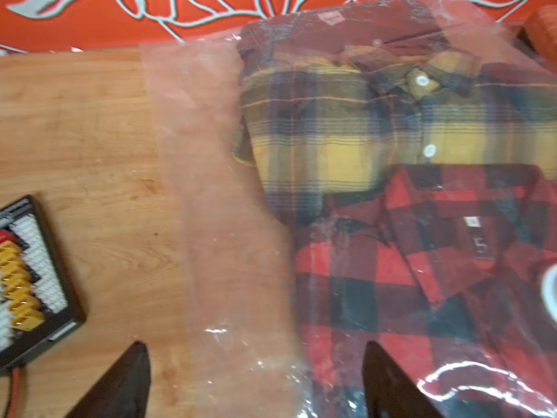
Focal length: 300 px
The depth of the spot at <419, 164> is 11.7 inches.
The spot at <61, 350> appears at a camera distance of 9.8 inches.
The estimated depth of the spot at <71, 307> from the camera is 9.9 inches.
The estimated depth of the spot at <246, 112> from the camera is 12.9 inches.
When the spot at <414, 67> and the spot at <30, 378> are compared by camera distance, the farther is the spot at <414, 67>.
